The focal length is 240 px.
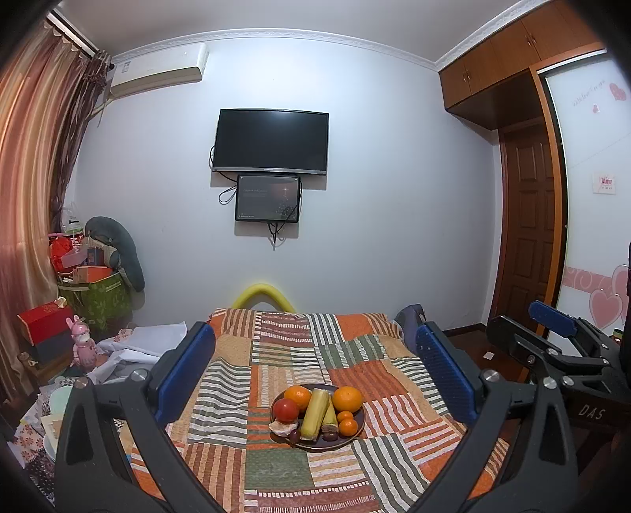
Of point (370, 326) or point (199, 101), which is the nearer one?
point (370, 326)

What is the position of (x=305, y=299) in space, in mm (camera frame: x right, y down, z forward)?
(-74, 307, 1642)

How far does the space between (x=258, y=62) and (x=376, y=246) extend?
1653mm

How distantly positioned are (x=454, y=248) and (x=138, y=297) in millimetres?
2523

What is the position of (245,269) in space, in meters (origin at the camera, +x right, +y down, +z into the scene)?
(-0.464, 0.100, 1.543)

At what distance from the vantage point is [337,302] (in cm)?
168.6

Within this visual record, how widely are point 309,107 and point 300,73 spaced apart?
0.314m

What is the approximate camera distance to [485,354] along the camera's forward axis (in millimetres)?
1549

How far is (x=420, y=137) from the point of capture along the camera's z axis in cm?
162.4

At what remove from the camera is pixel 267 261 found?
5.119ft

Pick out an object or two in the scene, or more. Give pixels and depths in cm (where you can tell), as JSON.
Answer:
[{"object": "pink toy", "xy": [83, 347]}, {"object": "TV", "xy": [272, 142], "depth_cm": 138.2}, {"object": "yellow curved tube", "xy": [262, 289], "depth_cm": 154.0}, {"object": "red tomato", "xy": [286, 409], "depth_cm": 37.8}, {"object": "striped patchwork cloth", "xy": [276, 355], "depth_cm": 67.7}, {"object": "green bag", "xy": [98, 296]}]

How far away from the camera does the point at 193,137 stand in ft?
4.446

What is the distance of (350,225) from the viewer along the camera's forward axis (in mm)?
1622

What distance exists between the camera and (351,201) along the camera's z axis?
1.600 m

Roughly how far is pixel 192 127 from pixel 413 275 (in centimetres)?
194.9

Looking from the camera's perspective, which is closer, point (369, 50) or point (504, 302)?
point (369, 50)

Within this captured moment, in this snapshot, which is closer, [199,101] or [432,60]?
[199,101]

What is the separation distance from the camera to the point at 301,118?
4.574ft
